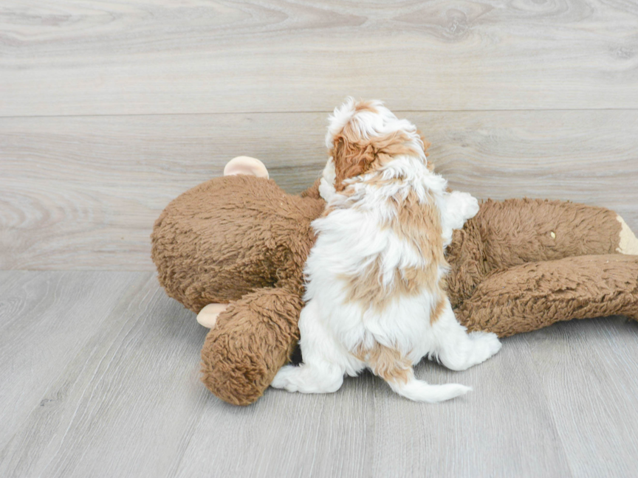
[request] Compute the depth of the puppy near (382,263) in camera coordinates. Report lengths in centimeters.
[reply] Close to 68.3 cm.
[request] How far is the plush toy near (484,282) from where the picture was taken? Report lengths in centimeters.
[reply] 78.6 cm.
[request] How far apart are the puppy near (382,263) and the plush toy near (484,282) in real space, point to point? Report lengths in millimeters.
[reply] Roughly 150 mm.
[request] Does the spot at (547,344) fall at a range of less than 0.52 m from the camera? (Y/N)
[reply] N.
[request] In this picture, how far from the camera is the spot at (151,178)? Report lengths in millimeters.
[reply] It's roughly 896 mm from the lens.
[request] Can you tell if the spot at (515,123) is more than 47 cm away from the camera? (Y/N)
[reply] Y.
